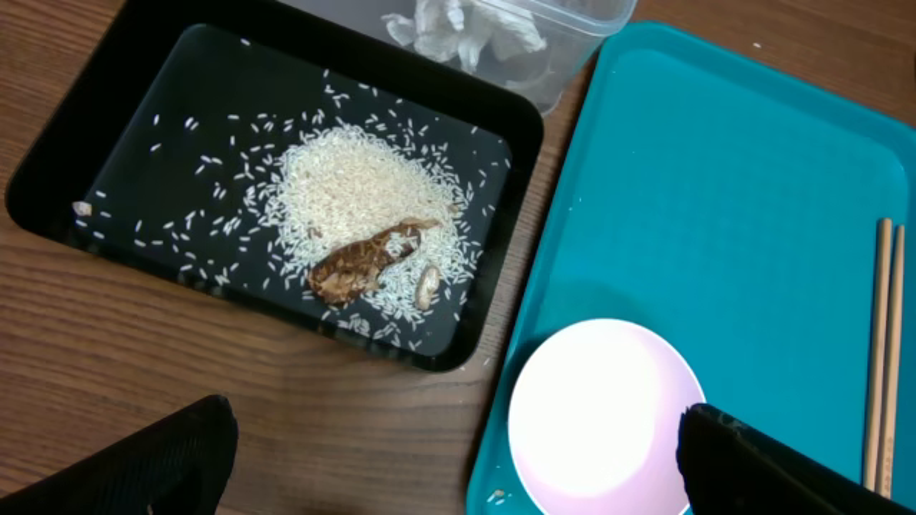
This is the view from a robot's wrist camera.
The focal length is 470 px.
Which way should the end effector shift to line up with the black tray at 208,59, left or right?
left
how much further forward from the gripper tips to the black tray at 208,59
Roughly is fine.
11 in
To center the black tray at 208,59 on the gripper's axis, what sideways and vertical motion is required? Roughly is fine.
7 in left / 2 in up
